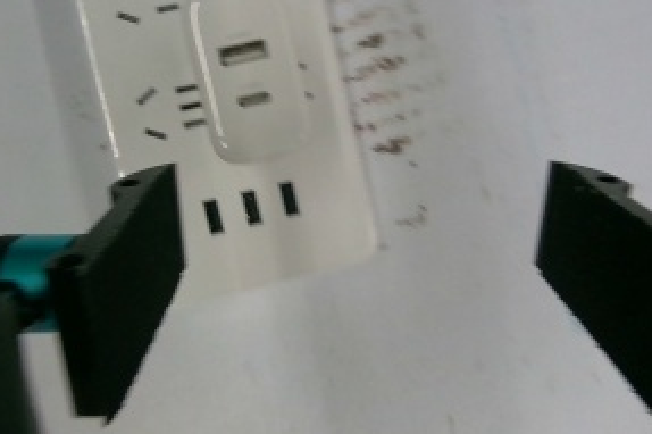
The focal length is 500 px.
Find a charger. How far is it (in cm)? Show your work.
Pixel: (251, 85)
Edges: (202, 80), (298, 61)
Size in pixels = sqrt((298 - 202)**2 + (80 - 61)**2) = 98 px
Real size ~ 3.5 cm
Distance from the camera = focal length * real size / size in pixels = 500 * 3.5 / 98 = 17.9 cm
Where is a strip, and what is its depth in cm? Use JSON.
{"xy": [157, 28], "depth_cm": 17.5}
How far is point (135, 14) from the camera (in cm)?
17.4
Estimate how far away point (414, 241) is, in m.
0.214
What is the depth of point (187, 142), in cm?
17.6
